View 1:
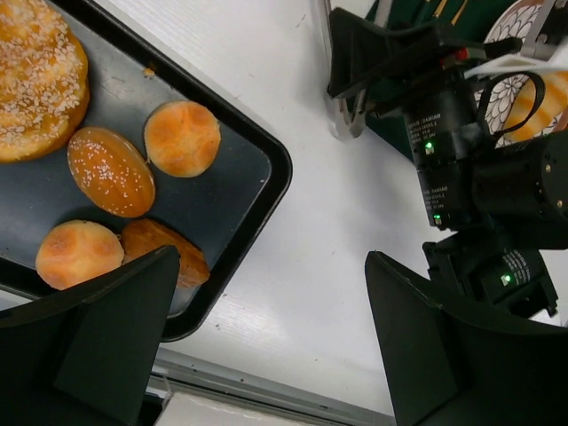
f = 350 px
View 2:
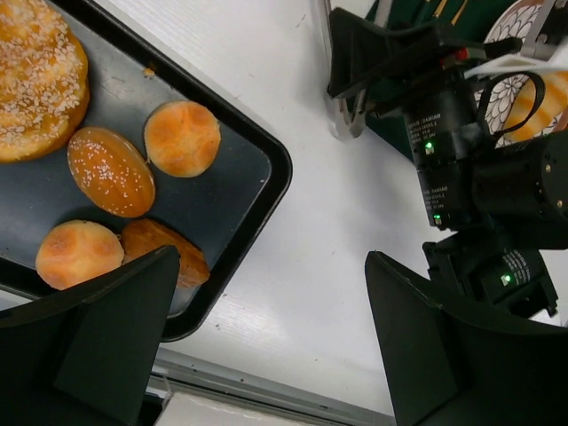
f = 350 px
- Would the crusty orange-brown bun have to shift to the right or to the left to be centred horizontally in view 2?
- right
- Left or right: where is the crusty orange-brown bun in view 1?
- left
